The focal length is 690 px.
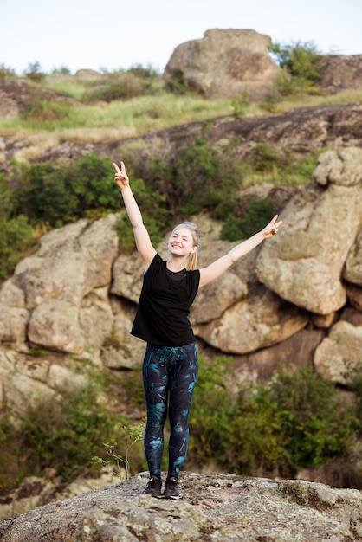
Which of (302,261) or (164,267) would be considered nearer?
(164,267)

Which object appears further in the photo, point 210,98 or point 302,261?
point 210,98

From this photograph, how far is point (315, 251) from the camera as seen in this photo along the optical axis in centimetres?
1655

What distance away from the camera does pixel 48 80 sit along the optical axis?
40.3 m

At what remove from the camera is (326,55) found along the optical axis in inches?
1374

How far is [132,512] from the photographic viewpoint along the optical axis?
172 inches

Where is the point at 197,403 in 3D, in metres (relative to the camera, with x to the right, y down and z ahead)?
(0.36, 2.97, 15.62)

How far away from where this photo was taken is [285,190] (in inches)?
763

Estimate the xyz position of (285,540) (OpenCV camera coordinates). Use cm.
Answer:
(68, 175, 450)

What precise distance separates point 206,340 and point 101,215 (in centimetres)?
505

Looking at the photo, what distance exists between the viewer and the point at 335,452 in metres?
14.5

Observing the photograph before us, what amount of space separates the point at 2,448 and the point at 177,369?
35.3ft

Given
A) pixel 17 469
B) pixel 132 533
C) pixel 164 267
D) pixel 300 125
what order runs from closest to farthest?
pixel 132 533 → pixel 164 267 → pixel 17 469 → pixel 300 125

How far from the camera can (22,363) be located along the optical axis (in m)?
16.8

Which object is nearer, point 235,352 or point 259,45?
point 235,352

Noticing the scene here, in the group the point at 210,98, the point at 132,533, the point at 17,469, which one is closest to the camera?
the point at 132,533

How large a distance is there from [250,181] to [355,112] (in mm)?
4874

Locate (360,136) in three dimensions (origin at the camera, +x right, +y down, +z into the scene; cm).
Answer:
(558, -418, 2156)

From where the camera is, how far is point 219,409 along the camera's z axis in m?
15.4

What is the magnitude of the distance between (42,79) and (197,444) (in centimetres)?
2806

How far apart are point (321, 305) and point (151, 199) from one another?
19.9ft

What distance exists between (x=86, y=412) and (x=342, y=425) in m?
5.59

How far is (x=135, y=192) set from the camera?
65.1ft
